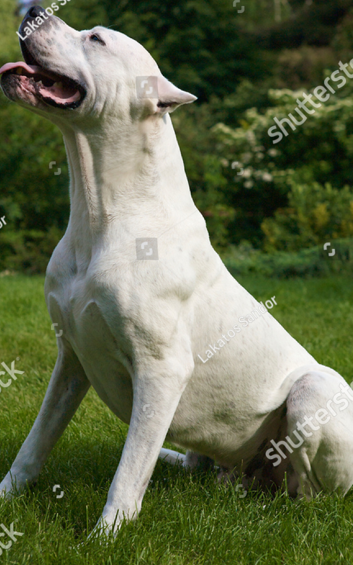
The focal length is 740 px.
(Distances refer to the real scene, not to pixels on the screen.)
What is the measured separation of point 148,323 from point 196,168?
468 inches

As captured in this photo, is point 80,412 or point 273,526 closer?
point 273,526

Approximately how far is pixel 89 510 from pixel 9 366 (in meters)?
2.79

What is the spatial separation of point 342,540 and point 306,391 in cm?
62

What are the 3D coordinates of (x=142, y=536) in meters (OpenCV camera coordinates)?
(-0.13, 0.98, 2.87)

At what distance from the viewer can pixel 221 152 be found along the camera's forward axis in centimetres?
1522

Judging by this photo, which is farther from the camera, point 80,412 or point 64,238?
point 80,412

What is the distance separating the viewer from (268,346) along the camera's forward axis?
3.34m

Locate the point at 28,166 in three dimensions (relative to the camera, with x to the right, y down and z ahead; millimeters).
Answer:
(-2405, -1878, 11897)

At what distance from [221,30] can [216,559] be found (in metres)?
20.9

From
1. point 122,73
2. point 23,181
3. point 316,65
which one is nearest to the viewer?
point 122,73

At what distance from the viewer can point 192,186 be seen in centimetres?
1408

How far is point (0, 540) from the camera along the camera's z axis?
282cm

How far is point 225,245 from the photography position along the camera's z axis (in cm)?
1345

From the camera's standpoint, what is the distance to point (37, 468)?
3.29 metres

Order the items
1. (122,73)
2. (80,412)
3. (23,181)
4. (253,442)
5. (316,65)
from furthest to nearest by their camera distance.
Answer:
(316,65)
(23,181)
(80,412)
(253,442)
(122,73)

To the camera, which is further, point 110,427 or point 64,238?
point 110,427

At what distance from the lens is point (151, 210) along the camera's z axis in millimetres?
2923

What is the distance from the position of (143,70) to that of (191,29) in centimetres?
1917

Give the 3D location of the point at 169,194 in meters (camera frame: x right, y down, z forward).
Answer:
(-0.03, -0.35, 2.97)

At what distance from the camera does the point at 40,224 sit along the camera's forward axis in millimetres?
12289

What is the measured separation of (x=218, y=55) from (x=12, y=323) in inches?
663

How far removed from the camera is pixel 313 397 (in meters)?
3.24
